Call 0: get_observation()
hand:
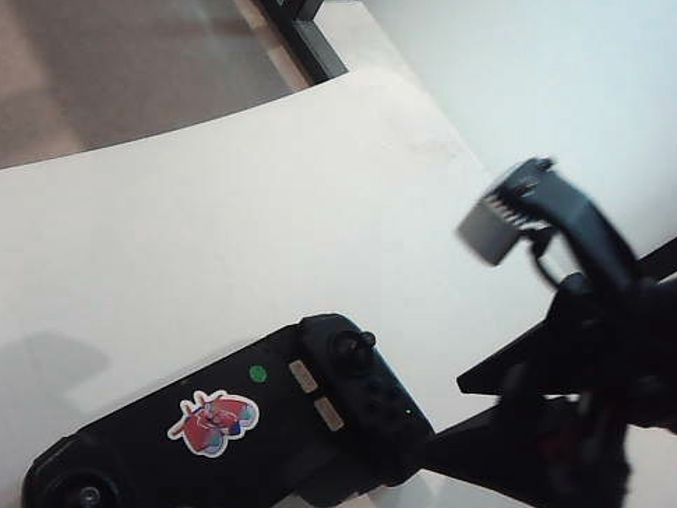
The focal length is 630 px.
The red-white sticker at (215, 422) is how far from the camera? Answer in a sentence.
The distance between the camera and the red-white sticker at (215, 422) comes out to 33.3 centimeters.
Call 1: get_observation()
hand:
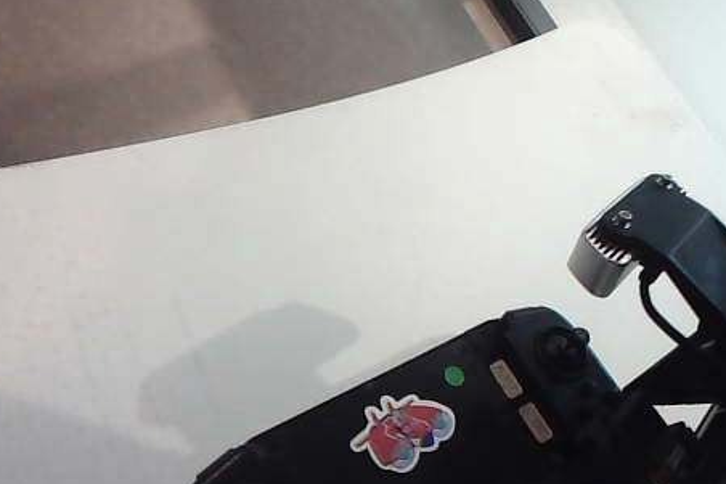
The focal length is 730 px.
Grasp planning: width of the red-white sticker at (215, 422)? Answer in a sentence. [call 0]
Edge to edge, the red-white sticker at (215, 422) spans 3.7 centimeters.
